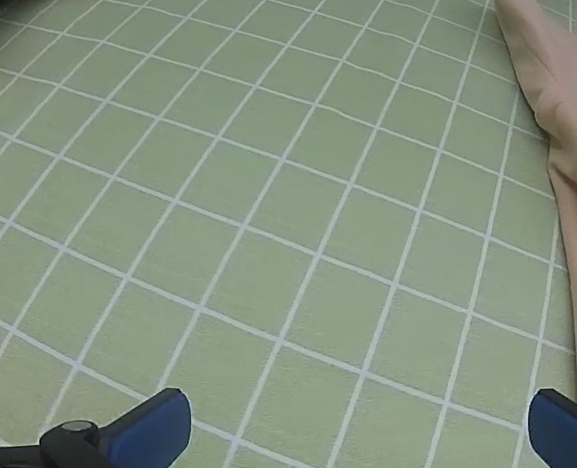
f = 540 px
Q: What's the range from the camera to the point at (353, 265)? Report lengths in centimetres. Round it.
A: 25 centimetres
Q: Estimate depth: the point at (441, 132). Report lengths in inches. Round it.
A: 12 inches
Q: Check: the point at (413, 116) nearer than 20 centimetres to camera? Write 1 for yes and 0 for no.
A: 0
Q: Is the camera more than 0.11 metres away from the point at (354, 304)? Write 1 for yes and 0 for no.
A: 1
